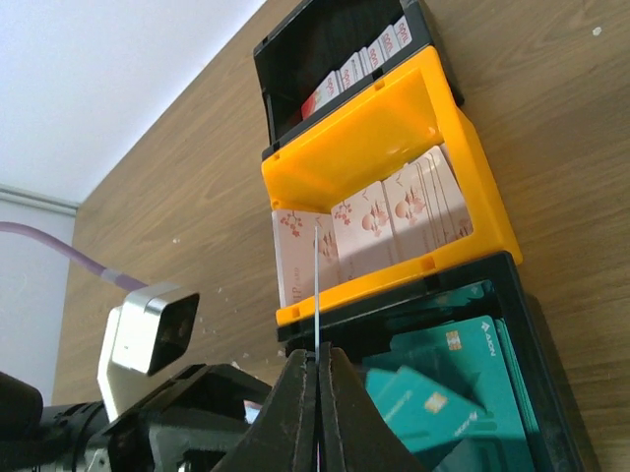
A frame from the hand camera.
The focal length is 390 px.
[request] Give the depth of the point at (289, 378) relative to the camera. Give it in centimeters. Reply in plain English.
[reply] Maybe 7.5 cm.
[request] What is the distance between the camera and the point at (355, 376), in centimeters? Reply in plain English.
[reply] I'd estimate 7.6 cm.
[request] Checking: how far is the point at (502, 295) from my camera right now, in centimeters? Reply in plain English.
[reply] I'd estimate 15.5 cm.
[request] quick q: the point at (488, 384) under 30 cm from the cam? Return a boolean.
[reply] true
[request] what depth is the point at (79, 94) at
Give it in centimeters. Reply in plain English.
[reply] Estimated at 62.0 cm.
